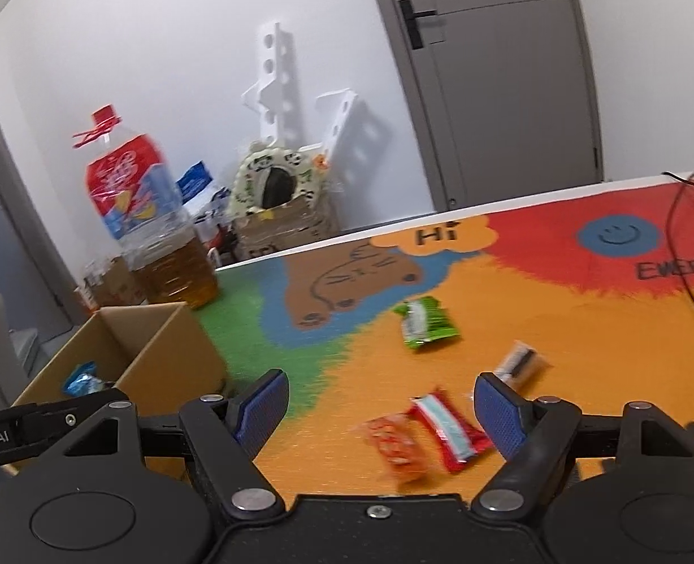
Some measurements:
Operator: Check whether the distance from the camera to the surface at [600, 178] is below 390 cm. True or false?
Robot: True
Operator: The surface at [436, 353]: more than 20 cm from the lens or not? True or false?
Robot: True
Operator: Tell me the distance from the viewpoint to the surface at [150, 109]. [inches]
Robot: 75.6 in
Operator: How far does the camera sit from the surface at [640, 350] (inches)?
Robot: 10.3 in
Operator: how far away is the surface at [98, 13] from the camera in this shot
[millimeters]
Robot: 1625 mm
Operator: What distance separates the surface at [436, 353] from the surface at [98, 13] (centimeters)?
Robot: 242.6 cm
